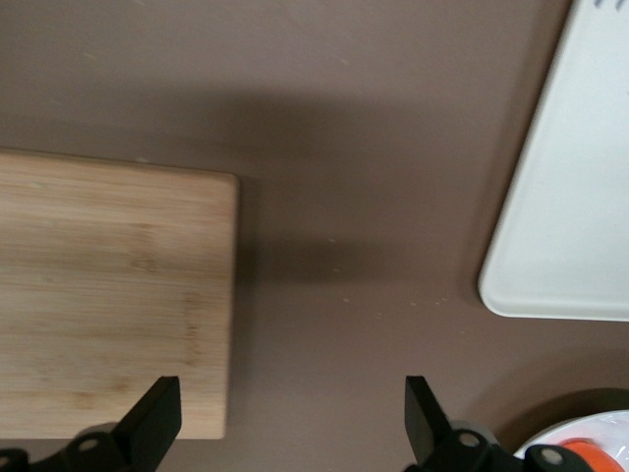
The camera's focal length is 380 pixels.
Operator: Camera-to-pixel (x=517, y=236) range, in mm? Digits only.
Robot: 285
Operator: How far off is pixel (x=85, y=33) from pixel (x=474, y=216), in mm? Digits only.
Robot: 268
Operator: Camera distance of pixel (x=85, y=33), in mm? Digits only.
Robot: 205
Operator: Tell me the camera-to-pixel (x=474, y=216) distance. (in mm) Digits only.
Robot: 278
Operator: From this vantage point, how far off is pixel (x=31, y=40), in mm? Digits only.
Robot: 204
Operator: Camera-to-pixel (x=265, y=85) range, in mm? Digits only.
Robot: 225
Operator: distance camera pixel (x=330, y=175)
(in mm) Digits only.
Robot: 254
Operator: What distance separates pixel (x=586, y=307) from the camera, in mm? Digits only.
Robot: 324
